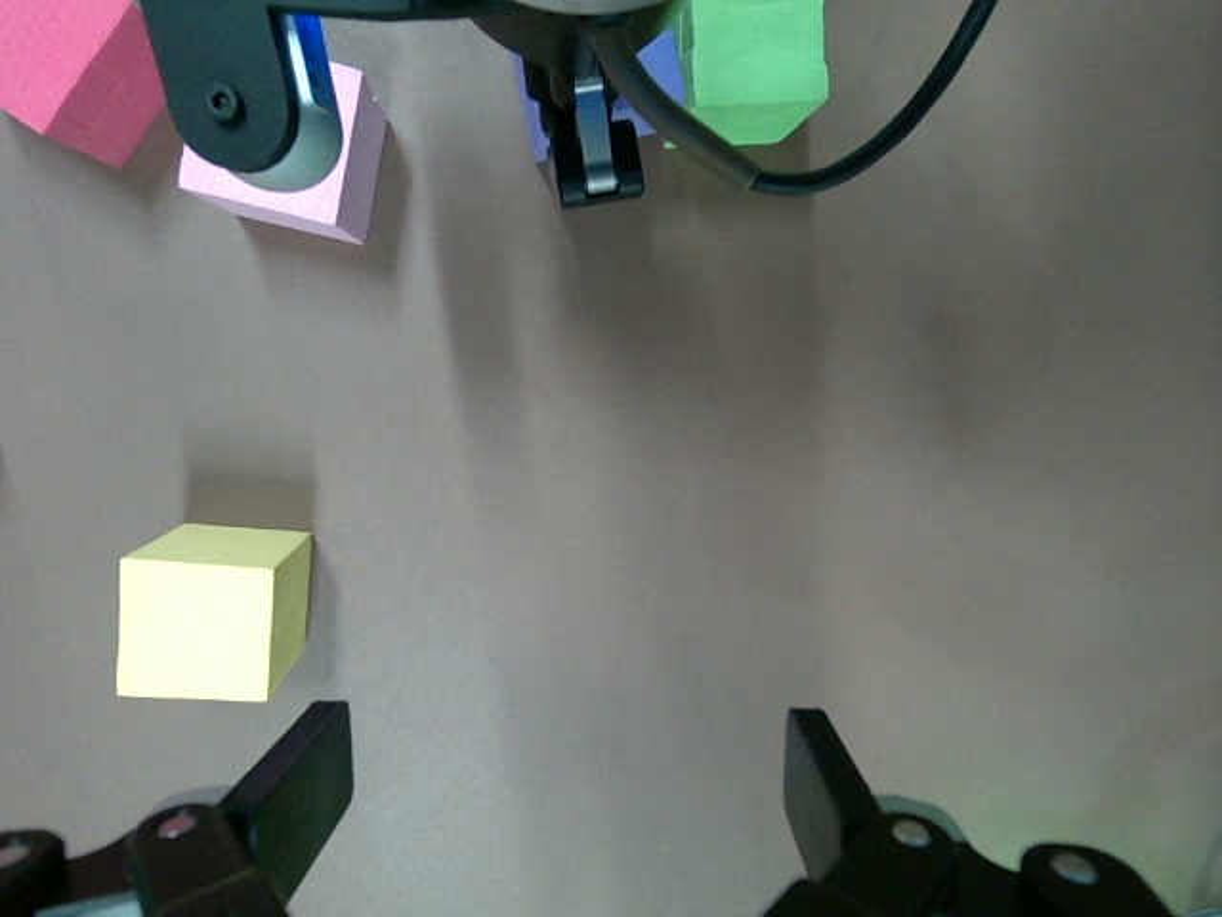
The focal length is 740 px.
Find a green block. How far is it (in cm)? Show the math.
Position in the image: (755, 65)
Edges: (684, 73), (827, 73)
Apparent size = 827 - 684 = 143 px
True size: about 6.3 cm
Distance from the camera = focal length * true size / apparent size = 740 * 6.3 / 143 = 32.6 cm
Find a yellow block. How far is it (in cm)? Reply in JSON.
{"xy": [212, 612], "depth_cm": 30.6}
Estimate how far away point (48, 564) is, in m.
0.35
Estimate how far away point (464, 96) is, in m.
0.35
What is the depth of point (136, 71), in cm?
30.0
